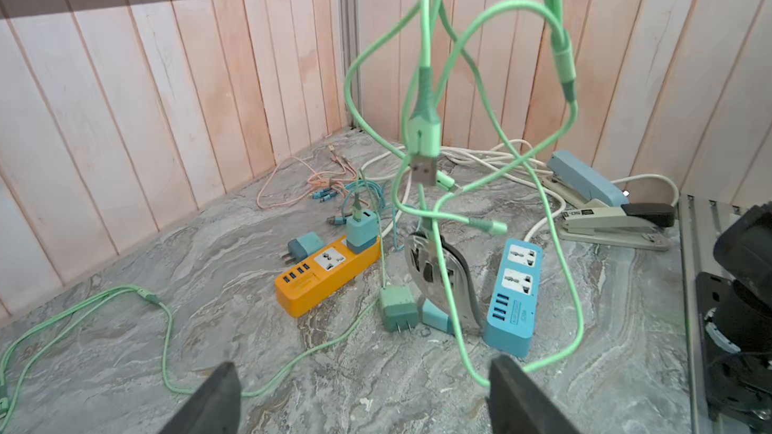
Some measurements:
### Straight-line distance, gripper fingertips to the blue power strip at pixel [509, 328]? Roughly is fine.
My estimate: 35 centimeters.

### Under 20 centimeters from my fingertips to the orange power strip at pixel [323, 273]?
No

